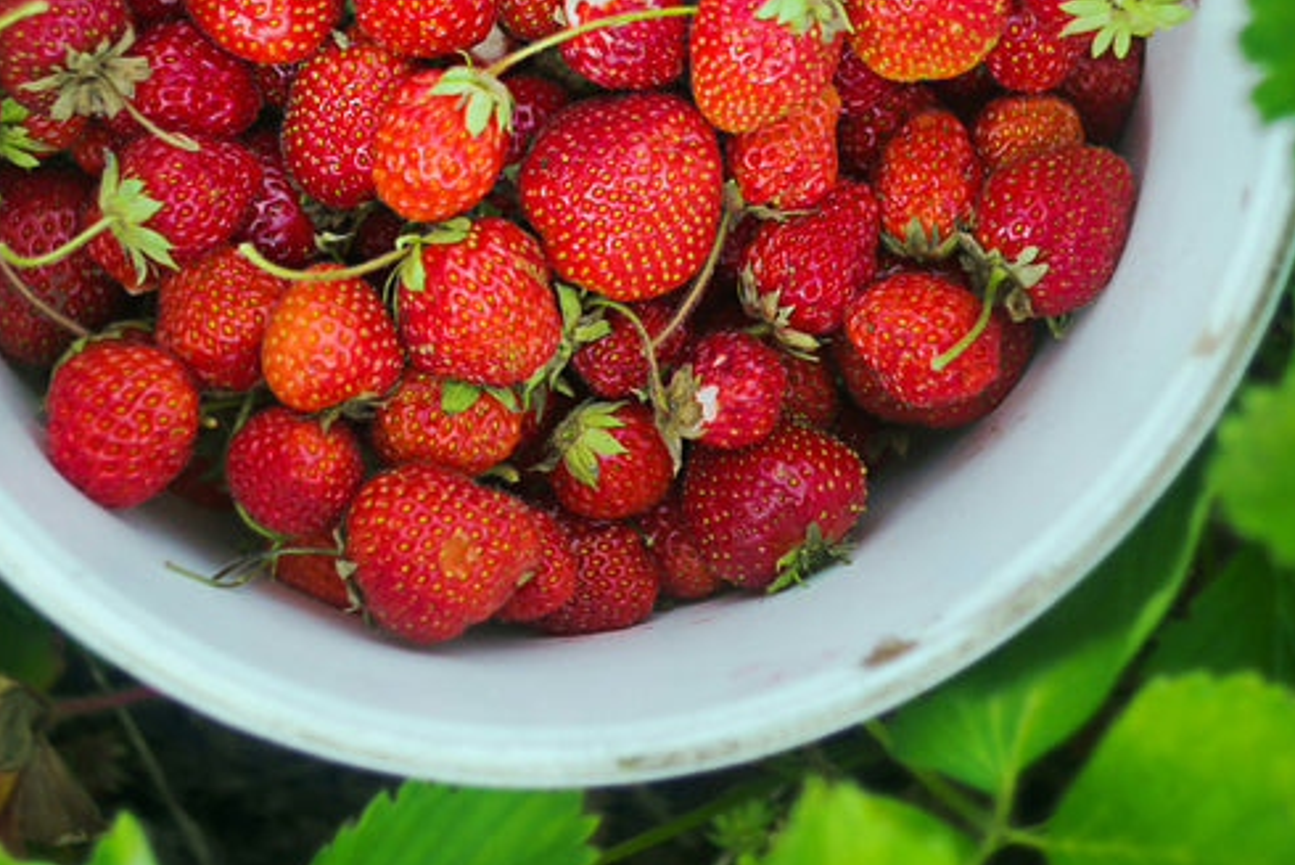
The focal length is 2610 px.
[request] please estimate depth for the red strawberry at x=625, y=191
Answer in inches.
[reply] Around 16.9 inches.
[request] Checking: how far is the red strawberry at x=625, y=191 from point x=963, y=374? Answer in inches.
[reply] Around 2.5 inches.
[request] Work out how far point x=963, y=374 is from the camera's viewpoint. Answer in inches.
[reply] Around 17.1 inches.
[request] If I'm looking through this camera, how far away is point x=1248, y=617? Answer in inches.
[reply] Around 16.0 inches.
